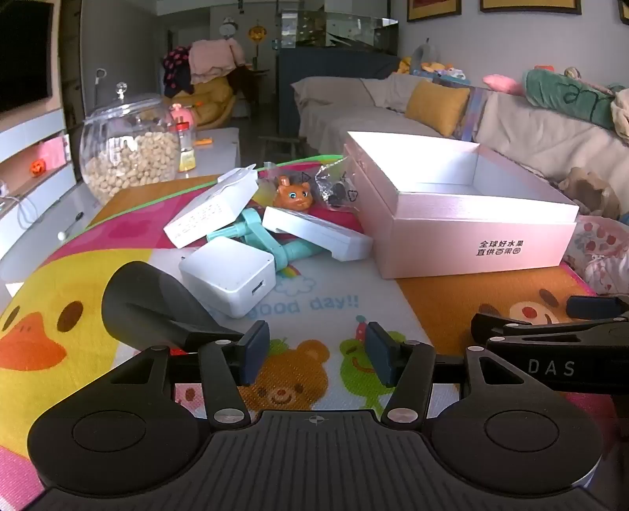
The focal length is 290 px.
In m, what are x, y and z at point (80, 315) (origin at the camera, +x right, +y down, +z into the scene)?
(-0.172, 0.041, 0.160)

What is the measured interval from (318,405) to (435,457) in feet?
0.310

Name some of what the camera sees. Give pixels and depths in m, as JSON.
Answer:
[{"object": "white square charger", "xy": [230, 277], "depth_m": 0.173}]

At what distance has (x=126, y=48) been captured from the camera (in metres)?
2.547

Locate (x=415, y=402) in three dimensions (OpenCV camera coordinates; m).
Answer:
(0.025, 0.035, 0.063)

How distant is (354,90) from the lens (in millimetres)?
1843

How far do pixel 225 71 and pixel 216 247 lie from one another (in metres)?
2.496

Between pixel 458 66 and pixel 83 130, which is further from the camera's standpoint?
pixel 458 66

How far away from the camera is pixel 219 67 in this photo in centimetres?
195.7

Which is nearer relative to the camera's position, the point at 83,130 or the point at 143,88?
the point at 83,130

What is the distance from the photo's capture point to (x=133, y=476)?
36mm

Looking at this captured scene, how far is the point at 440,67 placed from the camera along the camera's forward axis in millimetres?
1402

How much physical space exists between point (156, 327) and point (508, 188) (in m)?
0.372

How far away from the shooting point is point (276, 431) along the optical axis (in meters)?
0.055

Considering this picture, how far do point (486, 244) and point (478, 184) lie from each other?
0.210 m

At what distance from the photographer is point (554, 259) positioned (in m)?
0.220

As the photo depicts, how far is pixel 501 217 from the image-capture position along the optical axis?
189 mm
